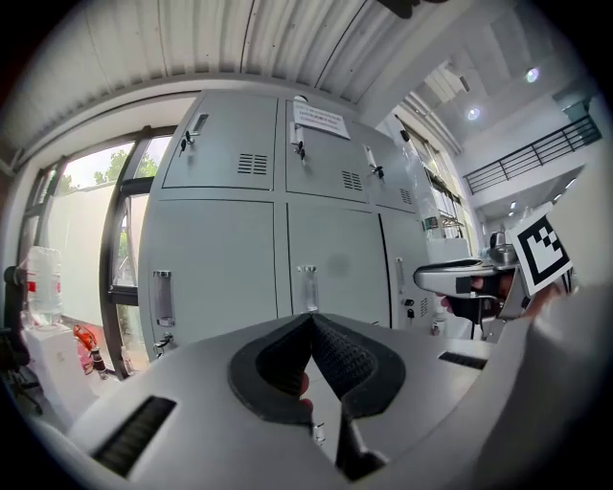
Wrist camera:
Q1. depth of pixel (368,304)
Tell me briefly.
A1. Roughly 13.6 in.

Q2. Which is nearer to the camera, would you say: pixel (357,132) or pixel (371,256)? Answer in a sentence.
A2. The nearer one is pixel (371,256).

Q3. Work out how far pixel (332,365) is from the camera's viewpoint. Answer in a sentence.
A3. That's 3.0 in.

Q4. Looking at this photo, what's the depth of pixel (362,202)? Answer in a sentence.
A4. I'd say 16.1 in.

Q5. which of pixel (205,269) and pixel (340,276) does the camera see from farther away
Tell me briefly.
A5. Pixel (340,276), I'd say.

